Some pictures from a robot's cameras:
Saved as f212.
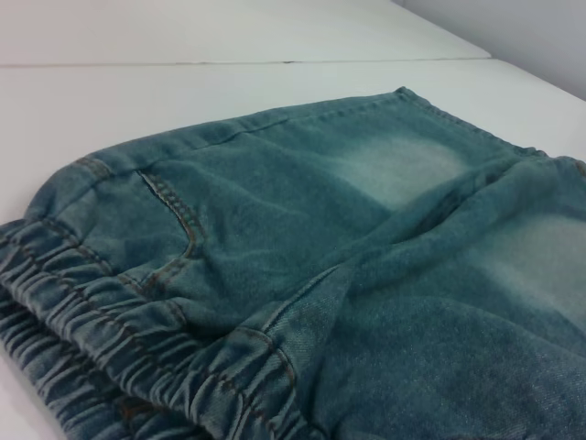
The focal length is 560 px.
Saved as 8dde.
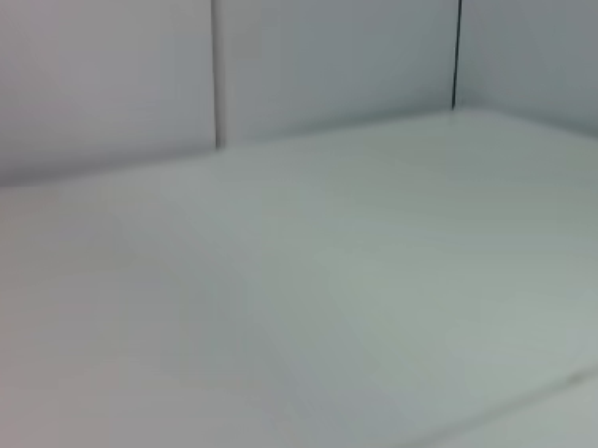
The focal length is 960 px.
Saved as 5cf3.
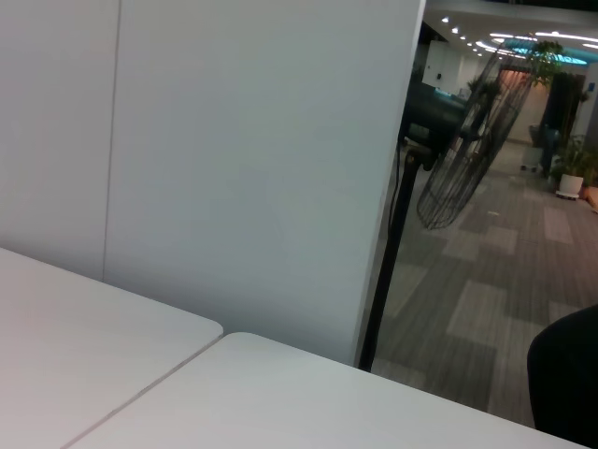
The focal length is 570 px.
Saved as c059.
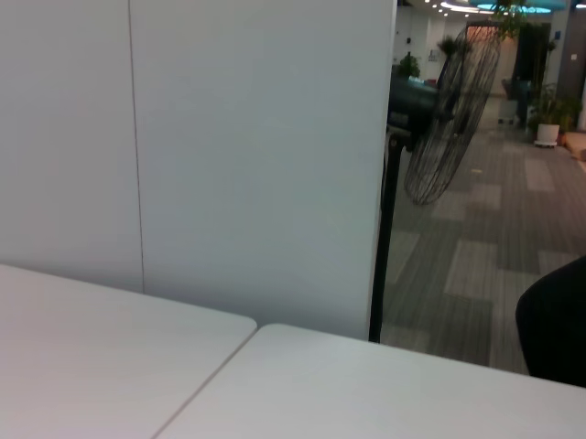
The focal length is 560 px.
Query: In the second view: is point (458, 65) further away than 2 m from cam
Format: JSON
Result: {"estimate": false}
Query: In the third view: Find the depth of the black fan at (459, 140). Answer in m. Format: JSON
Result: {"estimate_m": 1.380}
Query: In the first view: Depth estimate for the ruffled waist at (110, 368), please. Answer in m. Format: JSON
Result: {"estimate_m": 0.217}
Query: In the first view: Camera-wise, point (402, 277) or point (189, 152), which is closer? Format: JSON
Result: {"estimate": "point (402, 277)"}
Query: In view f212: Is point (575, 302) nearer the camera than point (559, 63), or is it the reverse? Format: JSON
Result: {"estimate": "point (575, 302)"}
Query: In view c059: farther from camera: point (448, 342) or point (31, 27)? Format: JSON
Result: {"estimate": "point (448, 342)"}
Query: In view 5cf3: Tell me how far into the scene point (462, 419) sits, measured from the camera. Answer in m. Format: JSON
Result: {"estimate_m": 0.602}
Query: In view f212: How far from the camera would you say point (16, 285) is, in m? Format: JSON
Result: {"estimate_m": 0.236}
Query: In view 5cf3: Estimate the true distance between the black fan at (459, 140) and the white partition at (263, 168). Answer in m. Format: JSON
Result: {"estimate_m": 0.801}
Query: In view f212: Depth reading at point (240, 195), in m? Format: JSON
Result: {"estimate_m": 0.351}
